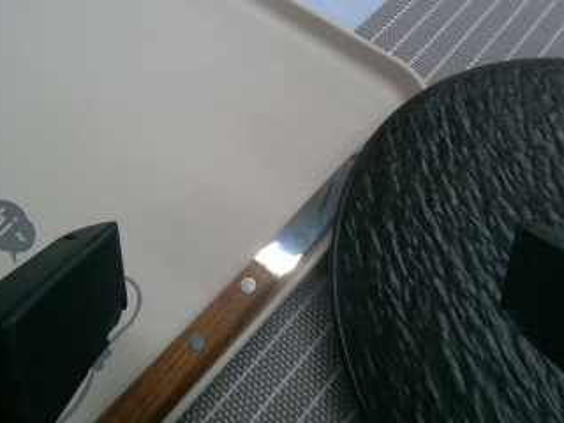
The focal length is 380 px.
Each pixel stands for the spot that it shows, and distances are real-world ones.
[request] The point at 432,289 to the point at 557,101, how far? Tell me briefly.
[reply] Approximately 108 millimetres.
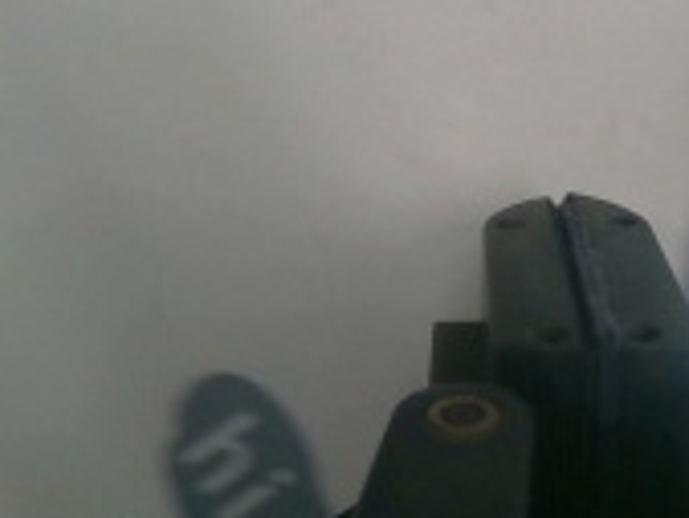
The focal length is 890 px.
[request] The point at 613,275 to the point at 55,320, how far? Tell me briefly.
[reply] Approximately 79 millimetres.
